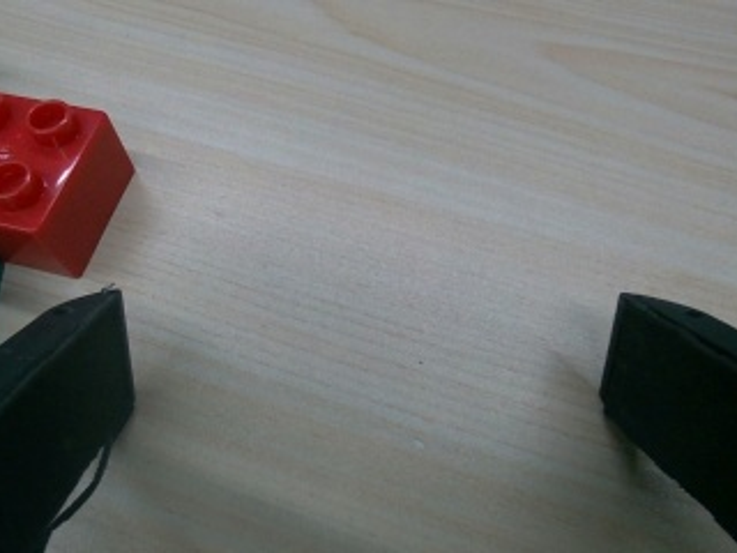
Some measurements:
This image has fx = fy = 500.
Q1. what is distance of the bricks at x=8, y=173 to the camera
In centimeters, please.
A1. Roughly 8.9 centimeters.

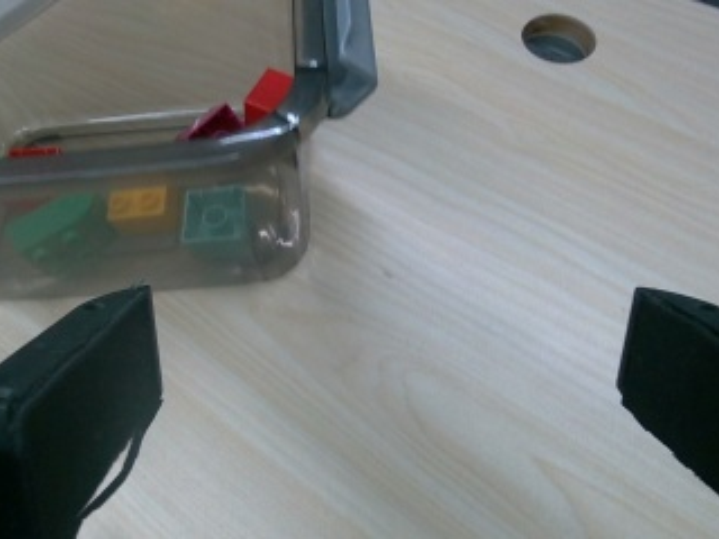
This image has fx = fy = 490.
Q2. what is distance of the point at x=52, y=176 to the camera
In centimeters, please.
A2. Roughly 14.0 centimeters.

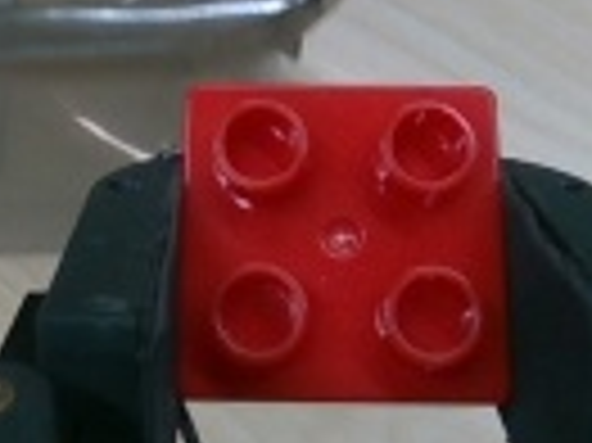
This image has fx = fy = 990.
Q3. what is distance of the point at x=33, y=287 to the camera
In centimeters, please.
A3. Roughly 27.1 centimeters.

